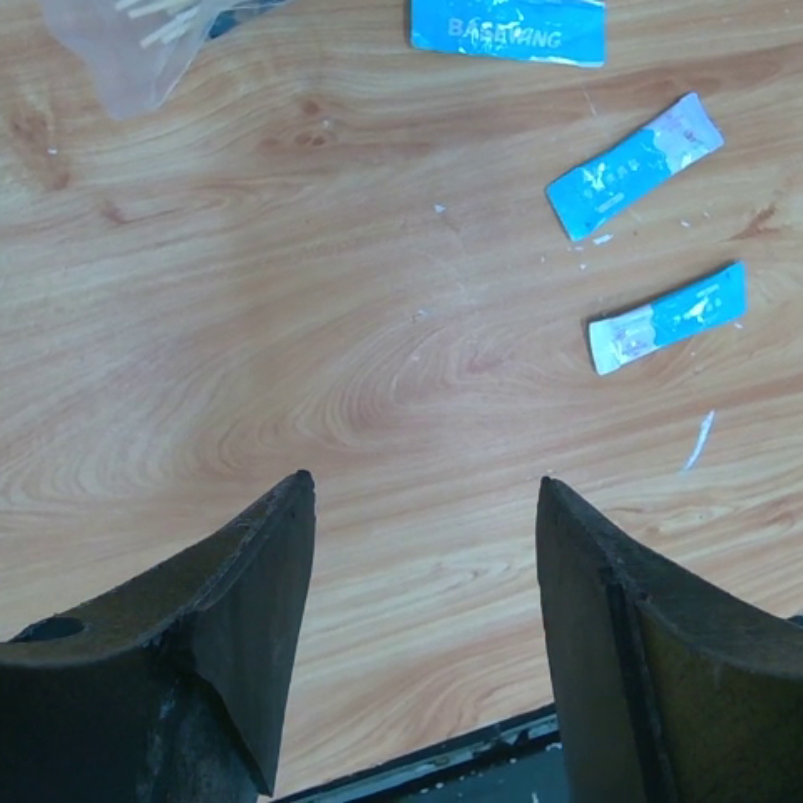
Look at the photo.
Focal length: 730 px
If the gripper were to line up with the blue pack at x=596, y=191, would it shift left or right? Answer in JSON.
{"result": "right"}
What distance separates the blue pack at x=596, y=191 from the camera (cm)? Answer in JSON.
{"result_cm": 28.7}
